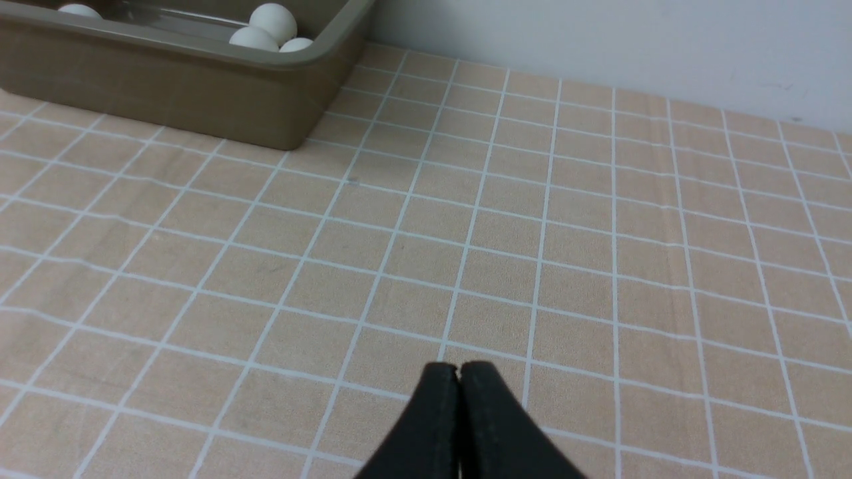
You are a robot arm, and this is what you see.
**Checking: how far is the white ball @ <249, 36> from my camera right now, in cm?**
47.7 centimetres.

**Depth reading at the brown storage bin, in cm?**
38.2 centimetres.

